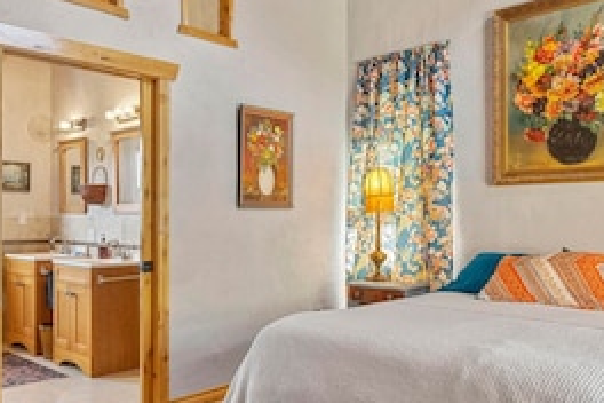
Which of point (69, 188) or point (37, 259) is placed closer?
point (37, 259)

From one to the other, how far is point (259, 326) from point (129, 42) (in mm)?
2055

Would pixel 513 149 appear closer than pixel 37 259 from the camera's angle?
Yes

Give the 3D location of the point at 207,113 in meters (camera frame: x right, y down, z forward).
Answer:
(-0.62, -0.56, 3.99)

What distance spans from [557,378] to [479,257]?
6.75 feet

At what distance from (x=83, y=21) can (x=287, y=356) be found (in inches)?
86.2

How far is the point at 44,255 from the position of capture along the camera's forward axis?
5.60 meters

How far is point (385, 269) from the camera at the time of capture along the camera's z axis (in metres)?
4.65

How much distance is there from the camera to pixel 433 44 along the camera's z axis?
4.36 meters

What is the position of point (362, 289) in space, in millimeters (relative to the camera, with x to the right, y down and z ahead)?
(427, 632, 4246)

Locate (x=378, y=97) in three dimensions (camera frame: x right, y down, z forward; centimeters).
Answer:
(59, -79, 471)

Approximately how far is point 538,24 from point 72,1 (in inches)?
109

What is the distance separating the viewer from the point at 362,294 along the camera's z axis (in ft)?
13.9

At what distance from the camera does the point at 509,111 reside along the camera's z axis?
3.96 metres

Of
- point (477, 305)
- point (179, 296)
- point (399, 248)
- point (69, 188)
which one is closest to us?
point (477, 305)

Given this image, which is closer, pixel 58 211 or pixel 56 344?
pixel 56 344

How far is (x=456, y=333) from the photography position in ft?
7.43

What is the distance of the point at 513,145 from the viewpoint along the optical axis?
3.93m

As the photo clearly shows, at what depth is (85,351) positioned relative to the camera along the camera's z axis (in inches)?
180

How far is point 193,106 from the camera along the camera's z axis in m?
3.91

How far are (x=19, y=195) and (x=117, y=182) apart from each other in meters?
1.34

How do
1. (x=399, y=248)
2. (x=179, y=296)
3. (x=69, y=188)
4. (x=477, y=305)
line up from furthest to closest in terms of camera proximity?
(x=69, y=188)
(x=399, y=248)
(x=179, y=296)
(x=477, y=305)

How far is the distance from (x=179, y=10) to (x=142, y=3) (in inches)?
10.4
